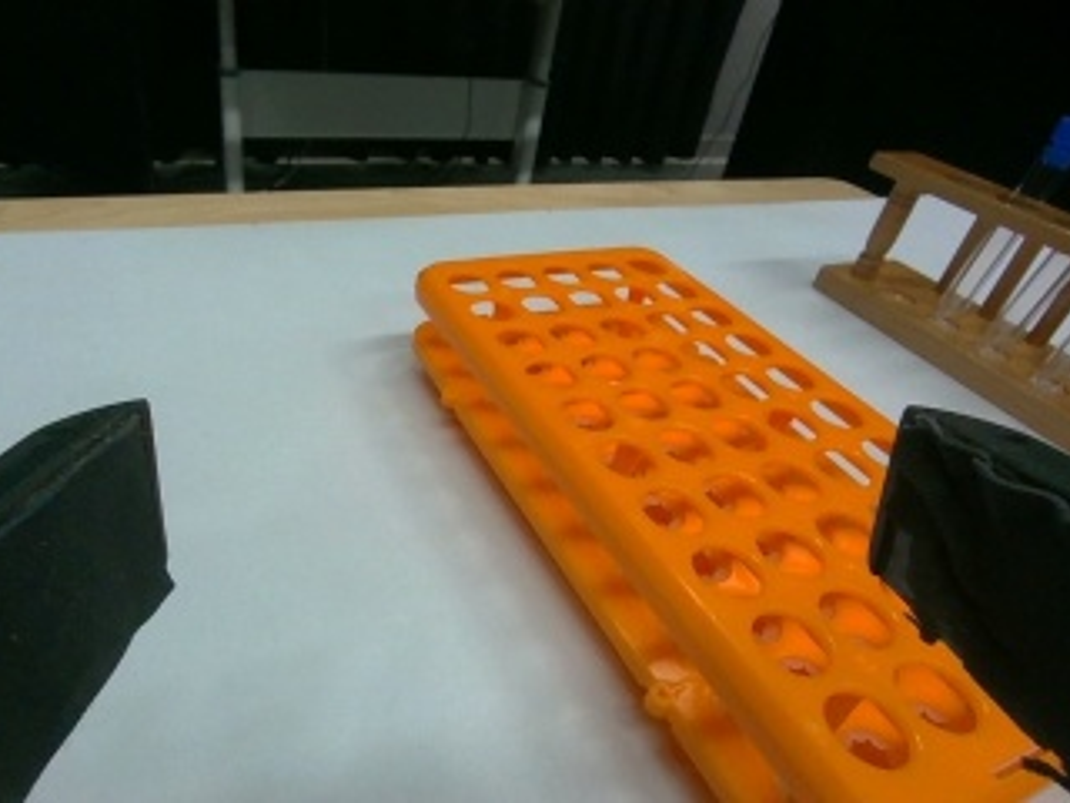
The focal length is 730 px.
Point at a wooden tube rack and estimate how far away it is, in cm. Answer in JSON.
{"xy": [874, 286], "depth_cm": 43.2}
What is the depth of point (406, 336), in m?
0.349
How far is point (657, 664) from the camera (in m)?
0.192
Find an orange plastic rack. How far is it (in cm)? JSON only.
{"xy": [680, 450], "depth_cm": 23.4}
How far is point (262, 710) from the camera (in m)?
0.190
